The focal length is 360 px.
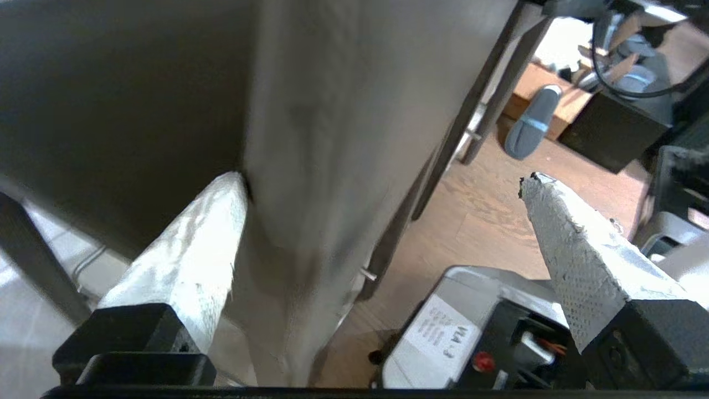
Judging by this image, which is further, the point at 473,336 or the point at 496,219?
the point at 496,219

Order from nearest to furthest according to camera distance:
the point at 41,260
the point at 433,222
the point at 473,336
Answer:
the point at 41,260, the point at 473,336, the point at 433,222

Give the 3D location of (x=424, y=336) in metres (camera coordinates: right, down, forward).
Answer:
(0.109, 0.212, 0.568)

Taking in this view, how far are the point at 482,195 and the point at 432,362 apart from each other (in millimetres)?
764

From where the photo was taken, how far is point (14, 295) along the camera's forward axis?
0.673 m

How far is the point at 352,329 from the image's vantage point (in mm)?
781

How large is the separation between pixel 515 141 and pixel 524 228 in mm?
355

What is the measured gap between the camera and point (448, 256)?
3.227ft

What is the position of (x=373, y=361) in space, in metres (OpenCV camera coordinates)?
(0.036, 0.328, 0.738)

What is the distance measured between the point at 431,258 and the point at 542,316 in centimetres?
36.4

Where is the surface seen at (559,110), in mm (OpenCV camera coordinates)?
(746, -342, 1306)

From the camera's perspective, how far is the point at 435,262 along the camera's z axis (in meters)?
0.959

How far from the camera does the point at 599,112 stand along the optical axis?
1.264 meters

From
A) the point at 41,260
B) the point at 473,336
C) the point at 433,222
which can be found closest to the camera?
the point at 41,260

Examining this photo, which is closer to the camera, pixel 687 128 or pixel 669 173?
pixel 669 173

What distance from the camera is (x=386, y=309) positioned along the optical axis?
0.835 meters

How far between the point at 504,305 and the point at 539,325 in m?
0.076

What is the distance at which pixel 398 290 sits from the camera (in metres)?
0.876

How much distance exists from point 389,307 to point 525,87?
1.003 meters

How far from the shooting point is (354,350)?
751mm

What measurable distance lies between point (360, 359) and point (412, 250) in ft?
1.101

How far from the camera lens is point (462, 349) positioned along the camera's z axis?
558 millimetres
